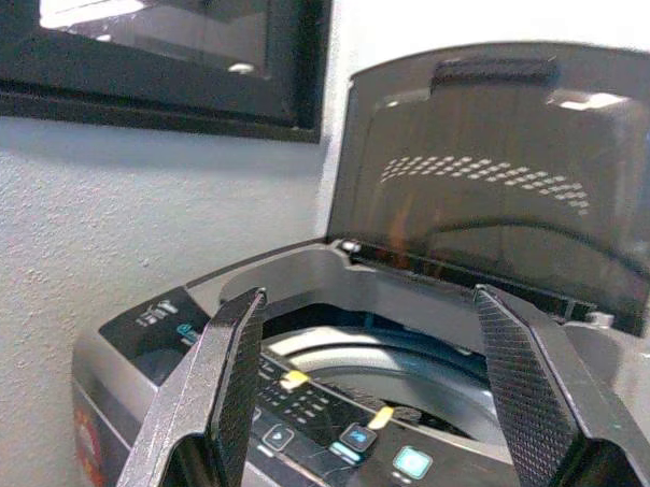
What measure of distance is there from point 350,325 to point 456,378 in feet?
0.559

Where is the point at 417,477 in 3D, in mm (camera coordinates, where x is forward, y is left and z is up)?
(246, -52, -133)

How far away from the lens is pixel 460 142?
0.550m

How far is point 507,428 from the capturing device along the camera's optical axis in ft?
0.298

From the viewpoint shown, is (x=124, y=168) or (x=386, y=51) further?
(x=386, y=51)

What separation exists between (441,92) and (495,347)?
0.508 metres

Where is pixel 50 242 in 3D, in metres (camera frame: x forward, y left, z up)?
(0.504, 0.320, 0.001)

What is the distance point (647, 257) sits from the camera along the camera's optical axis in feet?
1.442

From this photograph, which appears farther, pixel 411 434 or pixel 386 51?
pixel 386 51

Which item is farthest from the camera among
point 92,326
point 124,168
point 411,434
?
point 124,168

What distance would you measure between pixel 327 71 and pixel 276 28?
4.61 inches

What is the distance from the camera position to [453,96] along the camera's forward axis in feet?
1.771

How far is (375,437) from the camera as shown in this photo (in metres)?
0.274

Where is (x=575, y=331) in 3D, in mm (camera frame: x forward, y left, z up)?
(448, -258, -91)

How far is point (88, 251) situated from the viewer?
54.1cm

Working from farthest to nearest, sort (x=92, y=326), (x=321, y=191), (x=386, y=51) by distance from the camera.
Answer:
(x=321, y=191), (x=386, y=51), (x=92, y=326)

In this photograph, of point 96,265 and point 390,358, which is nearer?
point 96,265

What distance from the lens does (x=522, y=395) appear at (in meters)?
0.084

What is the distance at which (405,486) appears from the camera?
24.1cm

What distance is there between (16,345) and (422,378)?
1.713 ft

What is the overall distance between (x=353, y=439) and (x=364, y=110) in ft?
1.564

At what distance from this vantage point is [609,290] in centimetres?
46.4

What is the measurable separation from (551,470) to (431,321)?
0.516 metres
